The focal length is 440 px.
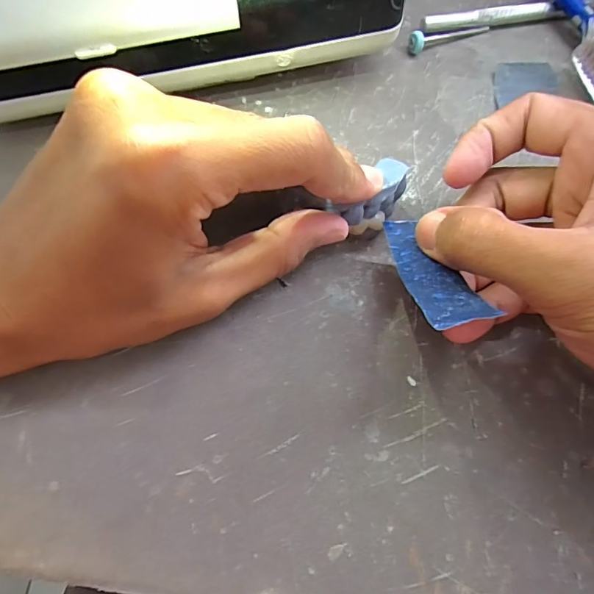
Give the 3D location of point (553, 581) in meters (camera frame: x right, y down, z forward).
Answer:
(0.086, 0.095, 0.146)

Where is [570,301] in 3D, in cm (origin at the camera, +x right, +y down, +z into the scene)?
(7.3, 0.1, 11.6)

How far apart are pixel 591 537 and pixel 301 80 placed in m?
0.23

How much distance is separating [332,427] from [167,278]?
81mm

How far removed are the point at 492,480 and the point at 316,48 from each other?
189mm

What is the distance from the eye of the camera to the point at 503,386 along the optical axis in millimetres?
168

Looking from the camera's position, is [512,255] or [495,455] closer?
[512,255]

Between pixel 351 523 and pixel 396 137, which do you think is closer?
pixel 351 523

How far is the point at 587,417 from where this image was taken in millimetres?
164

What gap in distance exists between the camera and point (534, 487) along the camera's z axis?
6.11 inches

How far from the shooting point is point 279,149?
0.382 ft

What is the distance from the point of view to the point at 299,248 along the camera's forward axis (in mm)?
154

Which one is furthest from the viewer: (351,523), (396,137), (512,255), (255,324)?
(396,137)

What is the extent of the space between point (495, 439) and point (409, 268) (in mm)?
71

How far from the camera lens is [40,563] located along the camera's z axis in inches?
5.62

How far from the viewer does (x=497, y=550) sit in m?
0.15

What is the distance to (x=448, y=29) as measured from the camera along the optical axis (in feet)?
0.74

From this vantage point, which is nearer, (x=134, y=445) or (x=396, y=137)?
(x=134, y=445)

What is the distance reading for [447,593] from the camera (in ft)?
0.47

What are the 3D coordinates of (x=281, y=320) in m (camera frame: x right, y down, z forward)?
(-0.006, 0.009, 0.175)

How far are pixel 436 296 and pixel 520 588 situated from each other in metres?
0.10

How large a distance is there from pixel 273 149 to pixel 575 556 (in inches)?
6.52

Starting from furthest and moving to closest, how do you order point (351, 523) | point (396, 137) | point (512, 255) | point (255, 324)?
point (396, 137) > point (255, 324) > point (351, 523) > point (512, 255)
